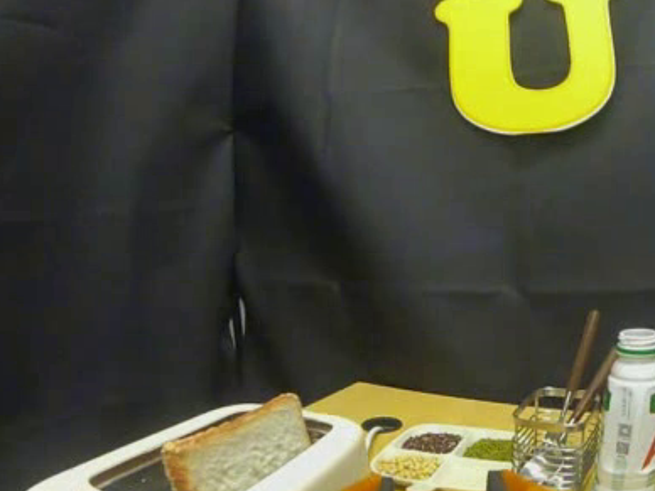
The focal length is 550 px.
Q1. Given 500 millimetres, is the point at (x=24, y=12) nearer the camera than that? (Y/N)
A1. N.

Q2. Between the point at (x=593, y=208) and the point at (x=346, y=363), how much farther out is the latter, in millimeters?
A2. 239 millimetres.

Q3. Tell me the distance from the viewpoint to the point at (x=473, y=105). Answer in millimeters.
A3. 863 millimetres.

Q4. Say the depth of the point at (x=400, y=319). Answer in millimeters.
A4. 916 millimetres.

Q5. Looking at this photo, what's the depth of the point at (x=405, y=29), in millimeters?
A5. 939 millimetres.

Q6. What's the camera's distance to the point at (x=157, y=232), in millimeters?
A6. 1015 millimetres.

